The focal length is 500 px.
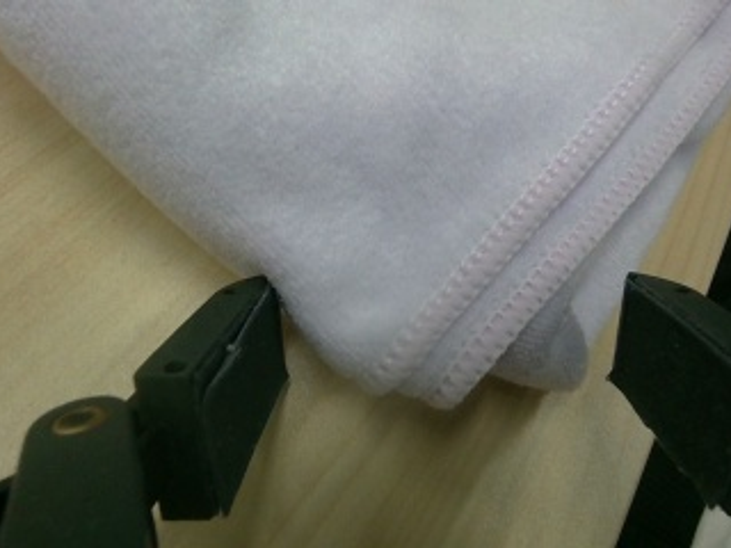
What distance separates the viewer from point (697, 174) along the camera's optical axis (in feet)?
0.492

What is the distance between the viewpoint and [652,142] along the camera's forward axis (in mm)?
95

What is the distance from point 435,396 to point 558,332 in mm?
26

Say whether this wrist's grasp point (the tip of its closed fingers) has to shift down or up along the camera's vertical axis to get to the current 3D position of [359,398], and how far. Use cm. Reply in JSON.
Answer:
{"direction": "down", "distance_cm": 2.0}

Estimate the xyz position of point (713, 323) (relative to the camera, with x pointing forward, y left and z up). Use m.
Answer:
(0.070, -0.052, -0.007)

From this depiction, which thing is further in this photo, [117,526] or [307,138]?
[307,138]

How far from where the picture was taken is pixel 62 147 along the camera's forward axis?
119 millimetres

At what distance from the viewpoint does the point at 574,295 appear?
0.094m

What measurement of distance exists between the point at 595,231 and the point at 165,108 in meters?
0.081

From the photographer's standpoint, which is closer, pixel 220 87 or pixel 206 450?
pixel 206 450

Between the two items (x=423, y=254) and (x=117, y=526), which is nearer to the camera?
(x=117, y=526)

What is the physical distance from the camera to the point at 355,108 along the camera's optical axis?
9.1 cm

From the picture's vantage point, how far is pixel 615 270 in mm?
101

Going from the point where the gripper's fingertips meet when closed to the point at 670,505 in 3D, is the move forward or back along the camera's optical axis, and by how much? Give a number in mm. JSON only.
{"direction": "forward", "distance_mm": 63}

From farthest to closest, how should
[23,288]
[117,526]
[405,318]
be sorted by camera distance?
[23,288] > [405,318] > [117,526]

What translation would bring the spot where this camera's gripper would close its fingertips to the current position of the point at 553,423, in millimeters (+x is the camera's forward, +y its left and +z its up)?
(1, -26, -28)

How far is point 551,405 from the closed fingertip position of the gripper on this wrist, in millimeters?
36

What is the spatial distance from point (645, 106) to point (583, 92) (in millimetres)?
15

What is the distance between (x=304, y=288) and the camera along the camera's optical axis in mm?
88

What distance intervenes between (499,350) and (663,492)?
0.476ft

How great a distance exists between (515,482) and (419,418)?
0.084 feet

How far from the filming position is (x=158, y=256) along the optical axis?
11.3 cm

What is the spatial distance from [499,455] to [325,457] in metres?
0.039

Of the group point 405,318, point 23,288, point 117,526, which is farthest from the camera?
point 23,288

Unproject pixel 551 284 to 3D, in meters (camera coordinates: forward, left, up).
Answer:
(0.085, -0.033, -0.002)

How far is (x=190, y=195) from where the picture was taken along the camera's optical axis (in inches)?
3.62

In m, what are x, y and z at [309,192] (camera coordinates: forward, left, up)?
(0.090, 0.010, 0.014)
